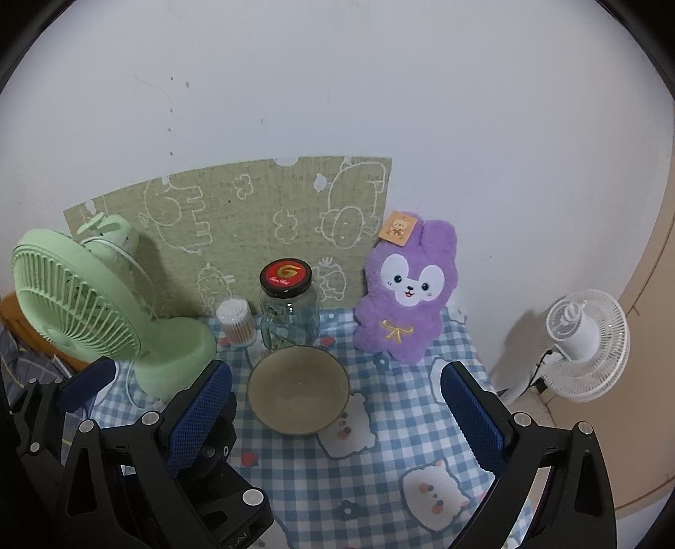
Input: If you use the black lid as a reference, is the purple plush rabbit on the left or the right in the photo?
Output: right
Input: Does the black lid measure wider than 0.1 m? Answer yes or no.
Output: no
